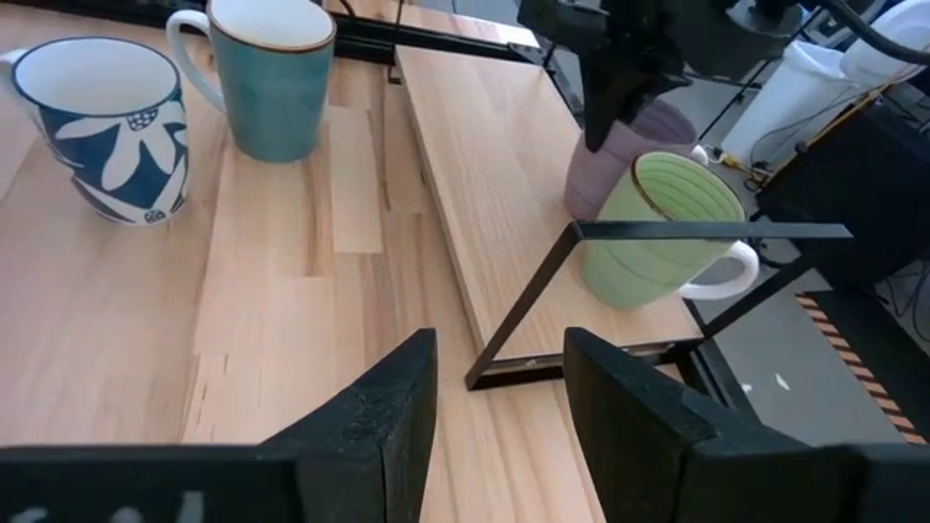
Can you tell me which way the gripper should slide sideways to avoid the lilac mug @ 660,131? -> left
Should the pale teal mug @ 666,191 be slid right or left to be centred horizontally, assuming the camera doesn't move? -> left
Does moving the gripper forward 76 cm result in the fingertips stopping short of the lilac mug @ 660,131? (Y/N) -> N
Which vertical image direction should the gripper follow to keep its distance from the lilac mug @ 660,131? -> down
